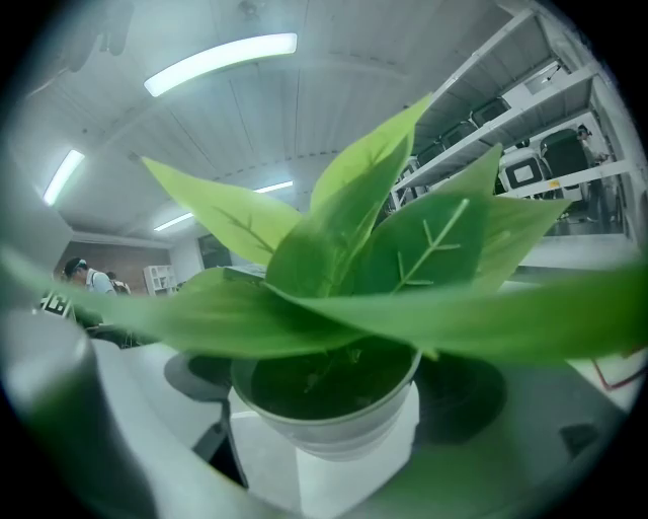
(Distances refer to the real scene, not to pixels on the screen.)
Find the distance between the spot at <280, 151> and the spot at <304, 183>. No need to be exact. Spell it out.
one hundred fifty-two centimetres

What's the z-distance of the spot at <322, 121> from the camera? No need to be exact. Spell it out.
one hundred eighty-five centimetres

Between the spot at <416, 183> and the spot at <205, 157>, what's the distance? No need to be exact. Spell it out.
two hundred ninety centimetres

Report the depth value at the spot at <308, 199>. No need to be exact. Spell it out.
four hundred sixty-one centimetres

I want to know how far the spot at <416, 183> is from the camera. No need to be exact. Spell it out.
one hundred thirty-eight centimetres

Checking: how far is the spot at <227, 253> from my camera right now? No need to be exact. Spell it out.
four hundred forty-two centimetres

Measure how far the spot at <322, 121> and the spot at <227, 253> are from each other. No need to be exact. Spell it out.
four hundred forty-four centimetres

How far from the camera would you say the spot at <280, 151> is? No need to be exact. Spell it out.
two hundred thirty-one centimetres

